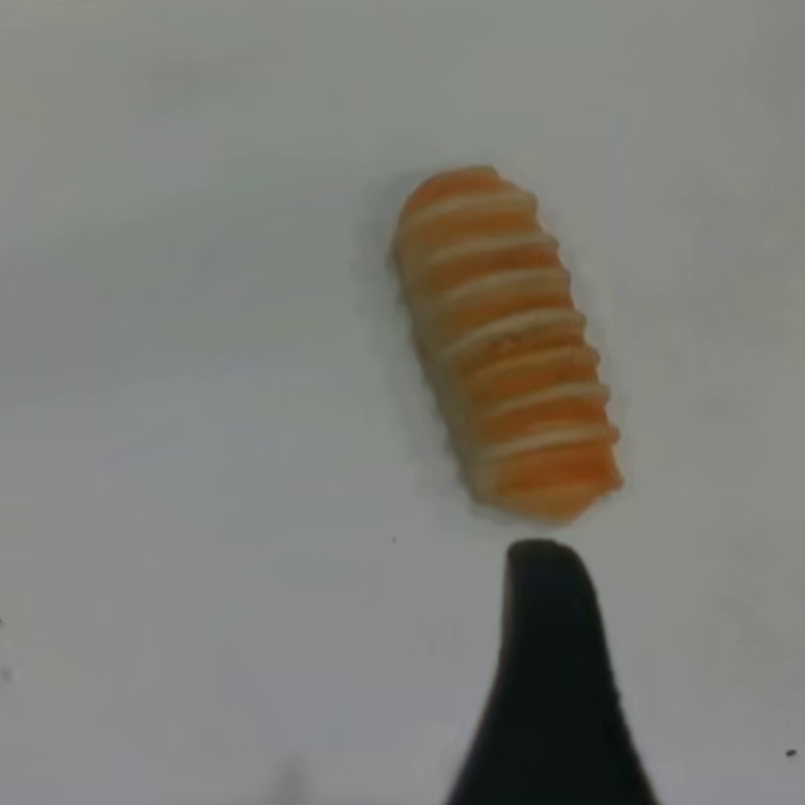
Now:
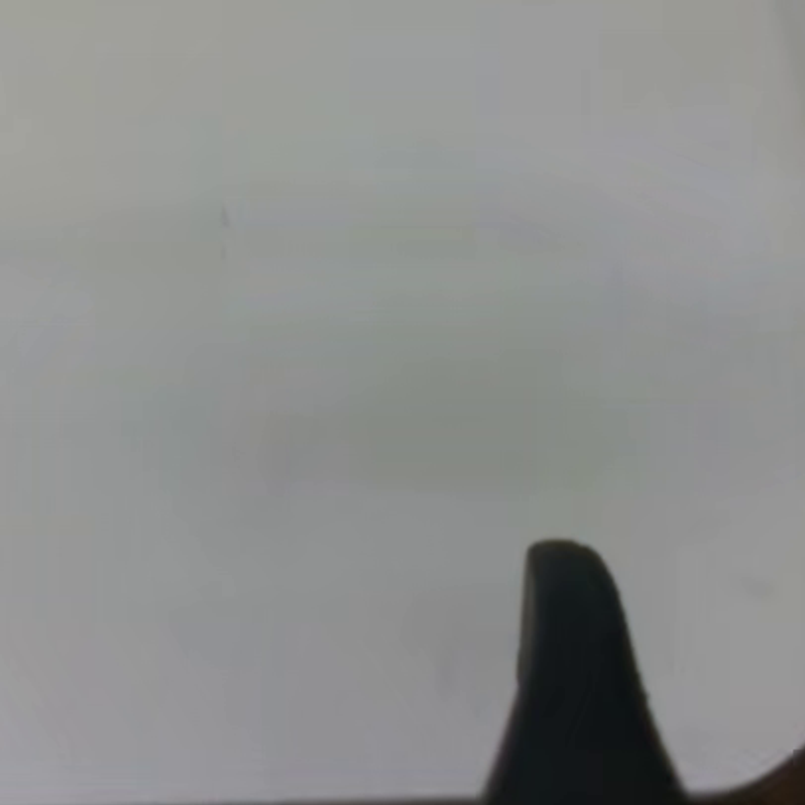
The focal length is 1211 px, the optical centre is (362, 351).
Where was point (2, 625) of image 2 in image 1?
out of view
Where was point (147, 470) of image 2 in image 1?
out of view
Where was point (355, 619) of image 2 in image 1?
out of view
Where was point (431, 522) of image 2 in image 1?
out of view
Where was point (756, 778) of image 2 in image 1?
out of view
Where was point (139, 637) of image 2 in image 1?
out of view
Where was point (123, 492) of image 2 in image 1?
out of view
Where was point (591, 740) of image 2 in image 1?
on the gripper
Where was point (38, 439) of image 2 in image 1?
out of view
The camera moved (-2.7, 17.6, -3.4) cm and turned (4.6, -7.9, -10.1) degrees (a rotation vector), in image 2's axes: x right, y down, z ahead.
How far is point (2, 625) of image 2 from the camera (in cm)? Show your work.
Same point in image 1: out of view, so can't triangulate
Depth by eye ≈ 43.1 cm
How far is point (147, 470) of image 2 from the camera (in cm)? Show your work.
Same point in image 1: out of view, so can't triangulate
Depth by eye ≈ 45.2 cm
